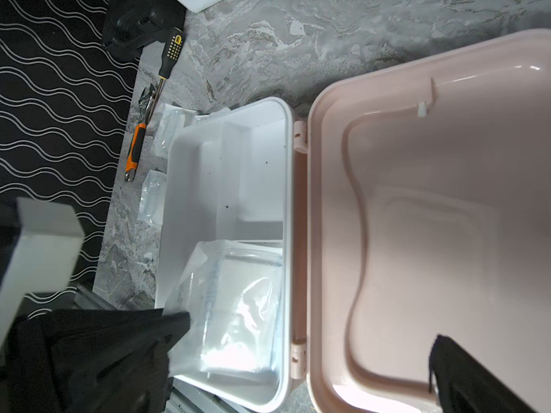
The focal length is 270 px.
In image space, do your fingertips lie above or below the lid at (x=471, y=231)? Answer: Below
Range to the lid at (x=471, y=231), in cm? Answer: 17.1 cm
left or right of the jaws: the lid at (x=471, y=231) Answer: Right
